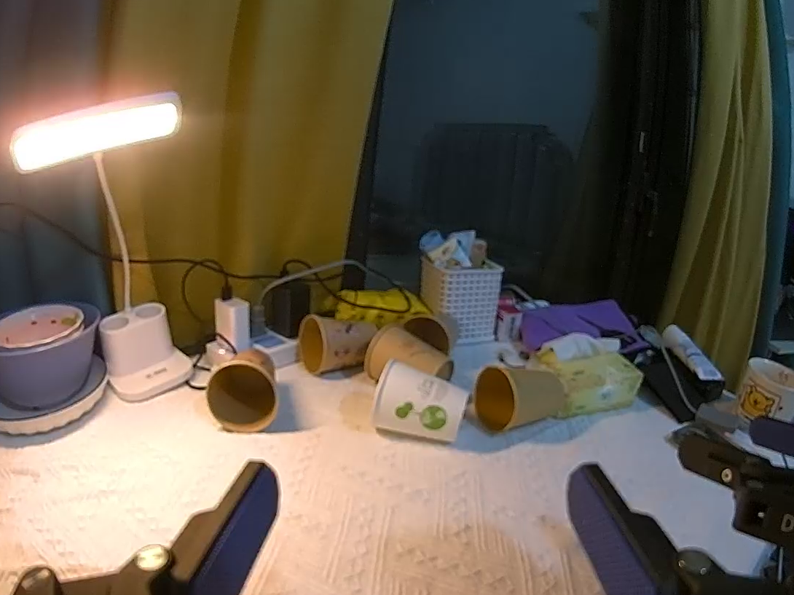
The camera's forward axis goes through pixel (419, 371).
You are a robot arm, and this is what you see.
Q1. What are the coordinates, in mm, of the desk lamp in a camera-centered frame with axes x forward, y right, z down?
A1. [457, -324, 12]

